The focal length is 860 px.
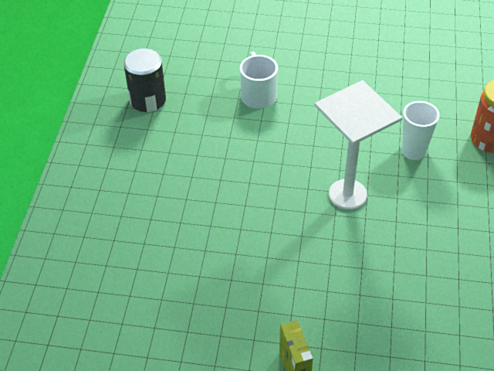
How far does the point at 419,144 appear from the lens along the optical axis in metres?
1.601

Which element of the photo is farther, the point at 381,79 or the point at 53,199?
the point at 381,79

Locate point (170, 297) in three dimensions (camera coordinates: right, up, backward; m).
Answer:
(-0.129, -0.189, -1.448)

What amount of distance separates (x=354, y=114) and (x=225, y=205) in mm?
312

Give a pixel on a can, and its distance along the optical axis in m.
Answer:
(145, 79), 1.660 m

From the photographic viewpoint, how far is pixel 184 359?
54.05 inches

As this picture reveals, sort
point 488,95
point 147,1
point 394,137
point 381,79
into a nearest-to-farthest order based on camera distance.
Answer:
point 488,95, point 394,137, point 381,79, point 147,1

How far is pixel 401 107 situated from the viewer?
173.3 cm

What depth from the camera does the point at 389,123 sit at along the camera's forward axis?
1.396 metres

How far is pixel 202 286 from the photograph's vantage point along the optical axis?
146.2 cm

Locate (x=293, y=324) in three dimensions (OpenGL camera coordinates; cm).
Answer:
(7.1, -21.1, -131.1)

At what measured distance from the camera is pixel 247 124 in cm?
170.6

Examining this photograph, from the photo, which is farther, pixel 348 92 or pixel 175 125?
pixel 175 125

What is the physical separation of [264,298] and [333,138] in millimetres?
391

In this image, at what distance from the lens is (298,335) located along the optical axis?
4.258 feet

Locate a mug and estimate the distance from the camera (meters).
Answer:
[258,89], 1.694 meters

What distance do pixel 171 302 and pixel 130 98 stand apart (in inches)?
18.80

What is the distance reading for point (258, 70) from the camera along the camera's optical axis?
175.2 cm

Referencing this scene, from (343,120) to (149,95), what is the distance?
0.460 metres
